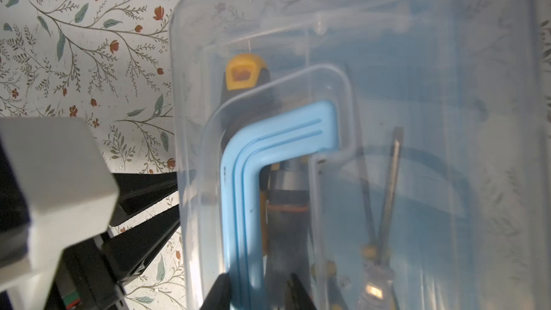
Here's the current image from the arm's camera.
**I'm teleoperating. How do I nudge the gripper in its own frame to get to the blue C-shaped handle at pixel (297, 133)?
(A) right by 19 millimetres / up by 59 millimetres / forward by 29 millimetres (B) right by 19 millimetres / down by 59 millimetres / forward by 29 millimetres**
(A) right by 19 millimetres / up by 59 millimetres / forward by 29 millimetres

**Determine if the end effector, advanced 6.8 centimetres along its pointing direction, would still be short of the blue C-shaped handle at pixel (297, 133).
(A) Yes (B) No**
(B) No

